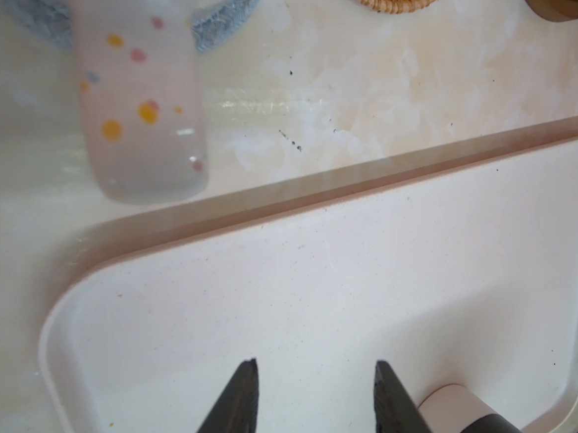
* **side offset the tray @ (412, 257):** 0.06 metres right
* **fingertips to the tray @ (412, 257) along approach axis:** 0.10 metres
